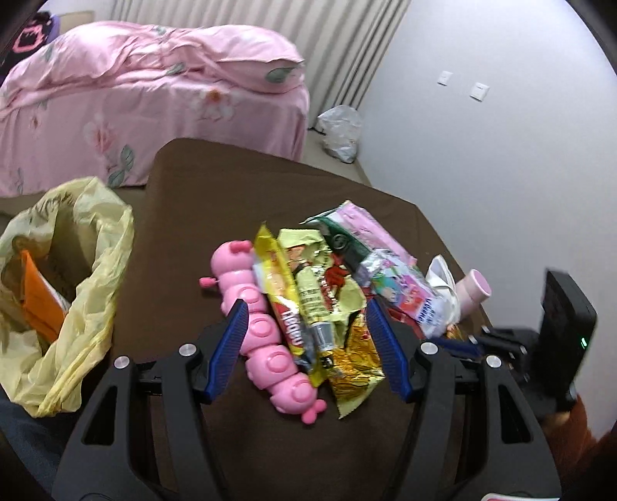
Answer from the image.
Operator: For this image, determine the depth of the spot at [226, 103].
a) 7.3 inches
b) 29.3 inches
c) 14.7 inches
d) 3.7 inches
Robot: c
Operator: Checking: how far is the spot at [177, 109] from my camera right now?
a) 14.1 inches
b) 58.4 inches
c) 28.7 inches
Robot: a
Operator: If I drew a straight line from the spot at [197, 252] to the spot at [177, 109], how long would it be?
a) 14.0 inches
b) 8.3 inches
c) 23.8 inches
d) 4.9 inches
Robot: a
